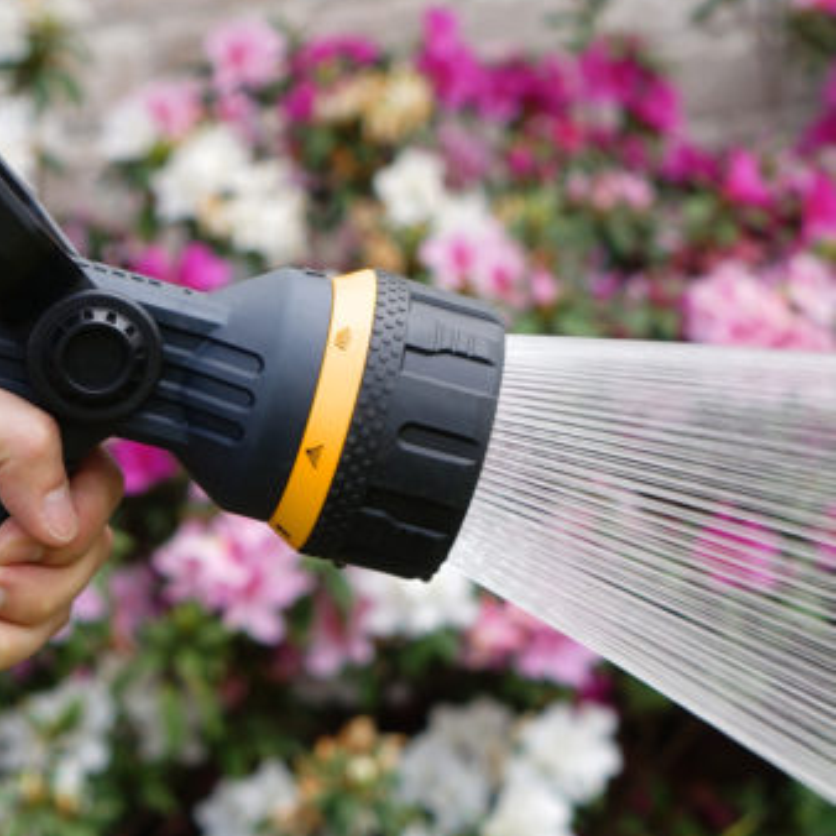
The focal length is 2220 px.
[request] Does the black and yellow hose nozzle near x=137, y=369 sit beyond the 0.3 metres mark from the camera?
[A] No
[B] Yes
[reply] B
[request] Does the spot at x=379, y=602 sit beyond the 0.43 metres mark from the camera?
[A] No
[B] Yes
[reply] B
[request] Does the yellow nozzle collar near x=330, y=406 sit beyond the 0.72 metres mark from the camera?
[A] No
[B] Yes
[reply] A
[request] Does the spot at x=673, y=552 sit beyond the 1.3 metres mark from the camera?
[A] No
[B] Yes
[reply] A
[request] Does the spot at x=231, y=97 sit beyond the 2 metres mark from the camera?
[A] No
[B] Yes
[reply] A
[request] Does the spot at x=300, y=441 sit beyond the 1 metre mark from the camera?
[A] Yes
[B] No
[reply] B
